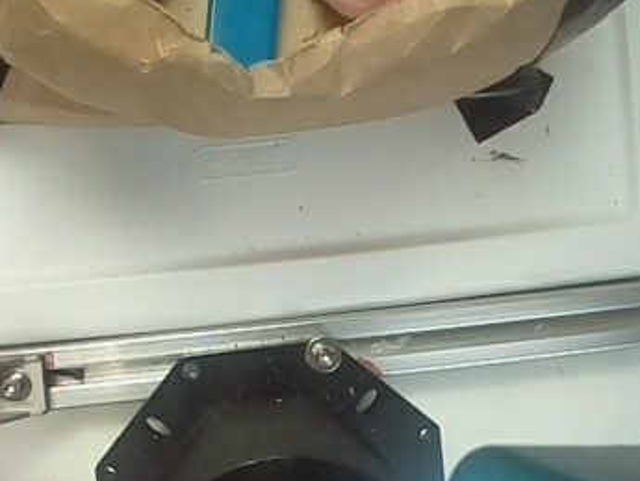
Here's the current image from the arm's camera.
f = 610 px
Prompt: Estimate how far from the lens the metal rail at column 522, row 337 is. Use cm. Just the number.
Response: 31.4

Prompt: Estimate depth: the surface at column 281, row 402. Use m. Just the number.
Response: 0.278

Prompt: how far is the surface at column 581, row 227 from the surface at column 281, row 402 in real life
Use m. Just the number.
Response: 0.168

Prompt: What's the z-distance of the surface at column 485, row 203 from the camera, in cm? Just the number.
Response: 31.4

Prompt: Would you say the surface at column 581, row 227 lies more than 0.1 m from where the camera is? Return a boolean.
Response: True

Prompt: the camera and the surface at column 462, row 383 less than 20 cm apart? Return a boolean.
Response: False

